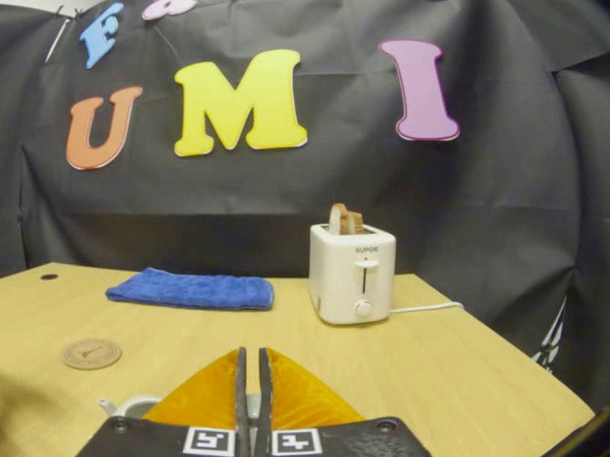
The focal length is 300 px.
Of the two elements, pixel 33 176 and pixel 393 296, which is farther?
pixel 33 176

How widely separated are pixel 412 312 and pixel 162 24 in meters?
1.190

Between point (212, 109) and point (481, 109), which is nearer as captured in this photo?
point (481, 109)

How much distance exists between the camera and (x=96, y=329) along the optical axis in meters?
0.358

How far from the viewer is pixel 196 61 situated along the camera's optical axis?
662 millimetres

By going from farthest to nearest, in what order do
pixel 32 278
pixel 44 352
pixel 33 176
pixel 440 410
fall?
pixel 33 176
pixel 32 278
pixel 44 352
pixel 440 410

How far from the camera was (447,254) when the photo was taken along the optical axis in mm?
651

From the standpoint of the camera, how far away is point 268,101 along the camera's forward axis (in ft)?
2.138

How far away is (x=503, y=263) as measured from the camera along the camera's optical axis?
598 millimetres

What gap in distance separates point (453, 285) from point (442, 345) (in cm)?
33.6

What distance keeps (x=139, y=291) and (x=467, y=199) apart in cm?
77.4

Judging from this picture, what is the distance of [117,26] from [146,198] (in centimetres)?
86.2

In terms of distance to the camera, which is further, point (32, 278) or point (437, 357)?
point (32, 278)

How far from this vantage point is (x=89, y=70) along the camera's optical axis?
2.277ft

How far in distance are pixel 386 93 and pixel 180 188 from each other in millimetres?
578

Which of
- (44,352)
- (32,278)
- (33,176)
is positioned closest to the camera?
(44,352)

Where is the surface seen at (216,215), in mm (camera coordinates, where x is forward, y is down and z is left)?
(680, -36, 214)

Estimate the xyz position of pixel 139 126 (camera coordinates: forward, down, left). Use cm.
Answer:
(69.0, -34.1, 46.9)

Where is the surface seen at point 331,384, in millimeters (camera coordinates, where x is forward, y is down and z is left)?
(295, 207, -39)

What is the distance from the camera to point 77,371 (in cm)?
23.5

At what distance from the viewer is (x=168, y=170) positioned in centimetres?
68.7

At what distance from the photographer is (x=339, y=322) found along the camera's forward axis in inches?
17.85

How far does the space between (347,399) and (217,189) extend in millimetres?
589
